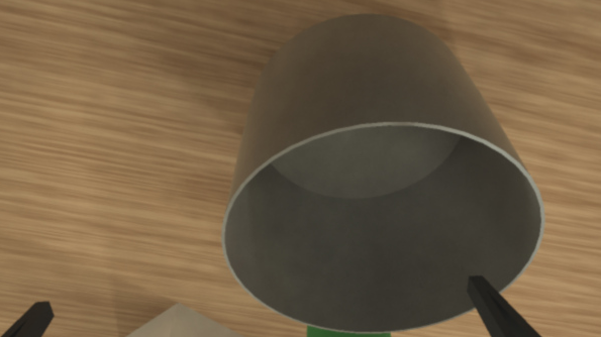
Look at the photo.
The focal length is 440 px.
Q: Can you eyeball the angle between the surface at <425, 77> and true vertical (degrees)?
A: Around 0 degrees.
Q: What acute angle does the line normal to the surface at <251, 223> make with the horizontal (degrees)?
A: Around 0 degrees.
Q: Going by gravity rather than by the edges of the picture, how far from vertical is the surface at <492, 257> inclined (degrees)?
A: Around 0 degrees.
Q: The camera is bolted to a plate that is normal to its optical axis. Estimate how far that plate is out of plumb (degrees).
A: Around 49 degrees.
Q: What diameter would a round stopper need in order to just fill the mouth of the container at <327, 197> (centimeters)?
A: Around 9.9 centimetres.
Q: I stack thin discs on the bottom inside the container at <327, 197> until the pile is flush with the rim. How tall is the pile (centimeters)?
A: Around 7.3 centimetres.
